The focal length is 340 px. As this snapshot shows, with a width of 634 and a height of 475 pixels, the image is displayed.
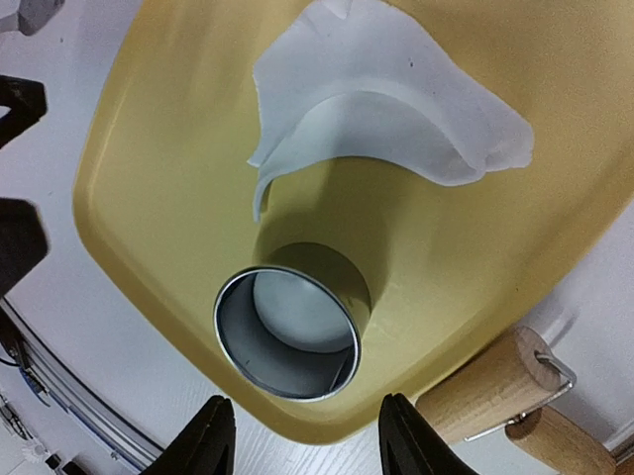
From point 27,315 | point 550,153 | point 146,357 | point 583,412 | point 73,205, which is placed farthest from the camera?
point 27,315

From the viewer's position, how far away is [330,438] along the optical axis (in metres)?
0.168

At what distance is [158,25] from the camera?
0.139 metres

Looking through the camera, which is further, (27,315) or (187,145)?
(27,315)

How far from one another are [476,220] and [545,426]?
0.097 m

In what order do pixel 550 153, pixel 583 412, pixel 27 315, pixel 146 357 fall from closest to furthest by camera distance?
pixel 550 153, pixel 583 412, pixel 146 357, pixel 27 315

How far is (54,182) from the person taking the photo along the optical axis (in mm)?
207

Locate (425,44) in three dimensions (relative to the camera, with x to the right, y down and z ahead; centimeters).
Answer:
(4.0, -6.6, 9.9)

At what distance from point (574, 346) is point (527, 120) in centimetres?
10.4

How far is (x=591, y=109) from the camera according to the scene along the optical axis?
91 millimetres

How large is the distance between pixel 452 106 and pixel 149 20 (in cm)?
15.1

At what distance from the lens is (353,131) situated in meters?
0.121

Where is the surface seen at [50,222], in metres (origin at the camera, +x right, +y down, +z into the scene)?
(-0.213, -0.013, 0.225)

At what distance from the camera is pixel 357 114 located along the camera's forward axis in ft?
0.385

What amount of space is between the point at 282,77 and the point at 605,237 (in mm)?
146

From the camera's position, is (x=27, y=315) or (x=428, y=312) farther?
(x=27, y=315)

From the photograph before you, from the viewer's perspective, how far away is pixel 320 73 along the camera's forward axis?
4.52 inches

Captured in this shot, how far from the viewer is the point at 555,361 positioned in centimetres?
10.0

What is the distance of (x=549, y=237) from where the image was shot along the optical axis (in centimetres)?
11.0

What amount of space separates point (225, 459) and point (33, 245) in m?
0.078

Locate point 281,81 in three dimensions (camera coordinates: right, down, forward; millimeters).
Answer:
(-11, -60, 120)

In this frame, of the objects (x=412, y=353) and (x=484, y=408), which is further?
(x=412, y=353)

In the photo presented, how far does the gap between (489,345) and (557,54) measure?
11.6 cm
